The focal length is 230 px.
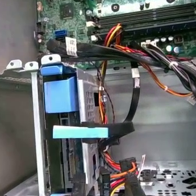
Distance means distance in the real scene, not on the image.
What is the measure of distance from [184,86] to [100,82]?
0.093 metres

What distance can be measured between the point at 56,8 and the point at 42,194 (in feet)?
0.850

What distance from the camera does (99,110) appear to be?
0.264 m

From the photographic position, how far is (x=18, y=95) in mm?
278

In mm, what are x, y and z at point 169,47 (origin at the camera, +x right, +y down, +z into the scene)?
(93, -65, 294)

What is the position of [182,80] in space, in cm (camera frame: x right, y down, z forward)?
(8.8, -1.8, 23.8)

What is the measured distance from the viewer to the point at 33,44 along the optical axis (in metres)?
0.325

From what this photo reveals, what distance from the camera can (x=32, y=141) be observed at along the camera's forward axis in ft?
0.987

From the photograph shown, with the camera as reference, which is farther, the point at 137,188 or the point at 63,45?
the point at 63,45

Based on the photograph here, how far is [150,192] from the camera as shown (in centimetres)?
24.1

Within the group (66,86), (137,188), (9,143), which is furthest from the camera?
(9,143)

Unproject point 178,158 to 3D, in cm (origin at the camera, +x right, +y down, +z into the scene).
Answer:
(11.1, 8.4, 31.5)

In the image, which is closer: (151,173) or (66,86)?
(66,86)

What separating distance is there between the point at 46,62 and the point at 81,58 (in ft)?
0.264

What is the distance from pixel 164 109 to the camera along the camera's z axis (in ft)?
1.046

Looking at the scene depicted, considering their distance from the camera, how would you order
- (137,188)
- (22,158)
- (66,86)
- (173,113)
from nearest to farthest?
(137,188) < (66,86) < (22,158) < (173,113)

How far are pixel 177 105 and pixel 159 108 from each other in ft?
0.082

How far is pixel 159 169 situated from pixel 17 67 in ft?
0.749

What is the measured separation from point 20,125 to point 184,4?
26.1 cm

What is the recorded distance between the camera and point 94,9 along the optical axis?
0.322 m

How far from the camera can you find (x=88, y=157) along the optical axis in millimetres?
194

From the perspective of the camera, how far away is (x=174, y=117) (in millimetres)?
316

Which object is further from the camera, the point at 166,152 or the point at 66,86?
the point at 166,152
